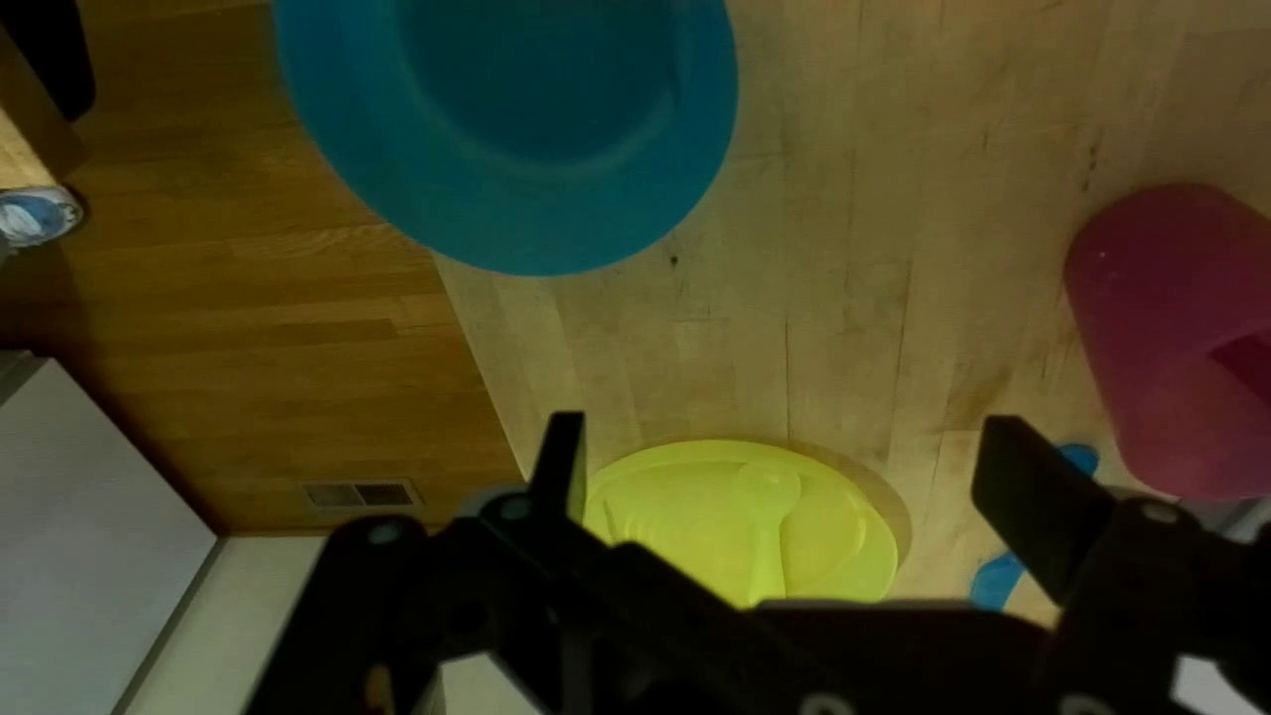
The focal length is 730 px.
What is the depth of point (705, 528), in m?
0.396
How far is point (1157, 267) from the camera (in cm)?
21.5
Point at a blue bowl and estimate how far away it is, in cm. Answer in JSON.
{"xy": [518, 120], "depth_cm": 24.4}
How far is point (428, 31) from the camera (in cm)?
22.6
